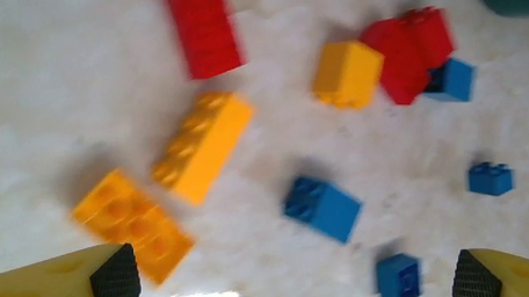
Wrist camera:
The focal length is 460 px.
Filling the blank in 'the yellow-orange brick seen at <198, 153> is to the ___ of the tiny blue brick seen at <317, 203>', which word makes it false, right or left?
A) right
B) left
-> A) right
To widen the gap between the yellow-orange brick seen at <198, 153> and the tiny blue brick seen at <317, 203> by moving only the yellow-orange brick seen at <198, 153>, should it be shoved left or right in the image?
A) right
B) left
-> B) left
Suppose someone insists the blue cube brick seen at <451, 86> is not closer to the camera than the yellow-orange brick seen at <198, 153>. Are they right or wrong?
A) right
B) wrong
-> A) right
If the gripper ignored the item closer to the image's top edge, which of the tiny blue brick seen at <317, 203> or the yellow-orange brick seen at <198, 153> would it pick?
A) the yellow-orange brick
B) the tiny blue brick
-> B) the tiny blue brick
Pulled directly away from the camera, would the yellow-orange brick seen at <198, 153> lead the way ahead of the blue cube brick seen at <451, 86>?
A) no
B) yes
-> A) no
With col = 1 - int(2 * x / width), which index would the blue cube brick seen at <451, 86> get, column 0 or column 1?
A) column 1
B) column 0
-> B) column 0
